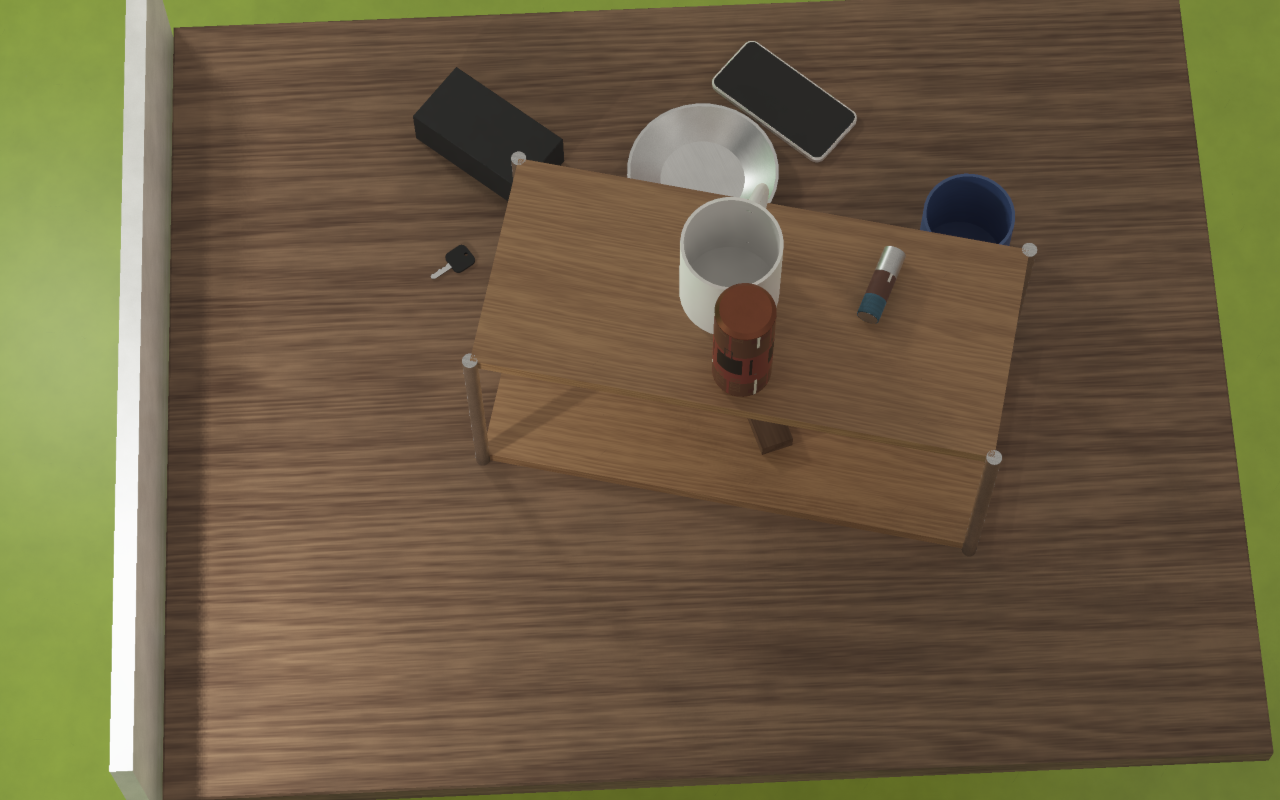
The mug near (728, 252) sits 2.83 m from the camera.
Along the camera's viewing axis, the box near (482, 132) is 3.10 m out.
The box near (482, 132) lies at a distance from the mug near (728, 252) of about 0.38 m.
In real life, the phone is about 0.14 m long.
